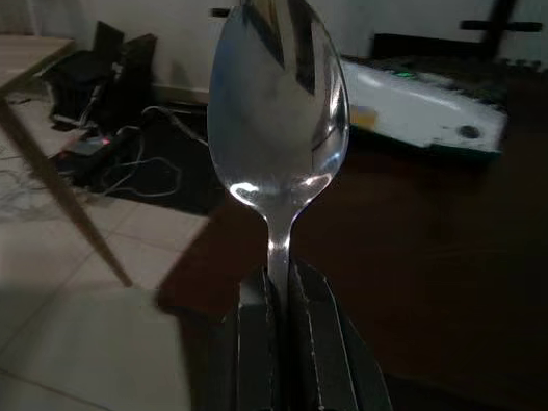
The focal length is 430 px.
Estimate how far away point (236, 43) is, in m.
0.119
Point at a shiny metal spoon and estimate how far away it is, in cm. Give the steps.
Pixel: (279, 112)
Endpoints: (210, 147), (346, 147)
Apparent size = 346 − 210 = 136 px
Actual size ≈ 3.9 cm
Distance = focal length × actual size ÷ apparent size = 430 × 3.9 ÷ 136 = 12.3 cm
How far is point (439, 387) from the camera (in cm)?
25.7
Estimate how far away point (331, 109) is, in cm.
11.6
